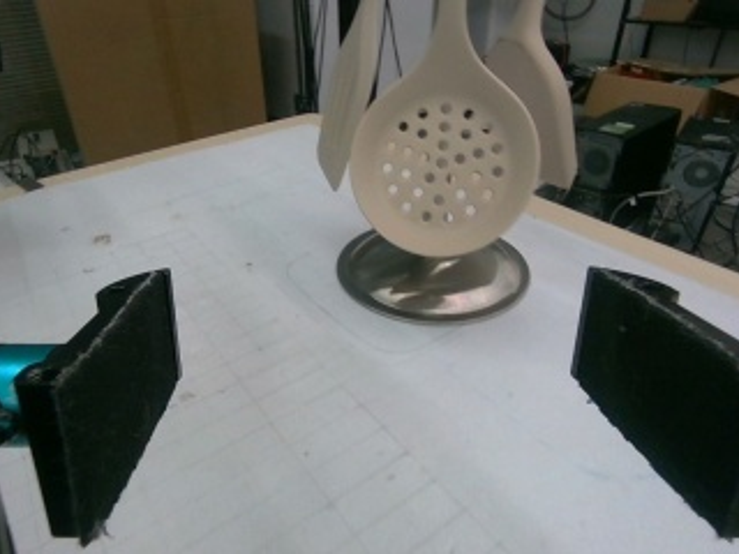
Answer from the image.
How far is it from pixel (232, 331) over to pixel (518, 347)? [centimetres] roughly 18.6 cm
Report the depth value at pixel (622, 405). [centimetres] roughly 9.0 cm
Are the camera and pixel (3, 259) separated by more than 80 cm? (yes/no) no
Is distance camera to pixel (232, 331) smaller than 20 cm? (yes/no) no
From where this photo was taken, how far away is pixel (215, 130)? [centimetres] roughly 194.7 cm
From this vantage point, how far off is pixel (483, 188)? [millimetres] roughly 298 mm
